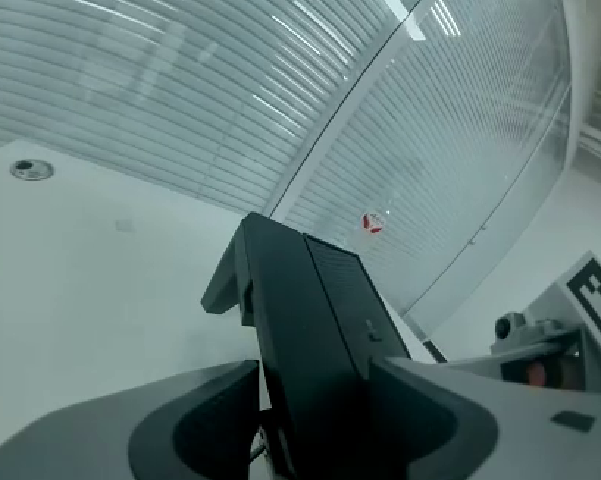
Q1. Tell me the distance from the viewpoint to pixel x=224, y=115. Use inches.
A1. 14.9

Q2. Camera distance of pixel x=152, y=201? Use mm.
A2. 319

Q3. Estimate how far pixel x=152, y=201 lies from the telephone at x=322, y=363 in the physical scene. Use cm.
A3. 35.7

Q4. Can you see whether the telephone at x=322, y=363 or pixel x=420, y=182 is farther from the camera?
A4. pixel x=420, y=182

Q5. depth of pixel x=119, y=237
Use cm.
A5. 22.7

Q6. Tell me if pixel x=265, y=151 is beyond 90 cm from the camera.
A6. no

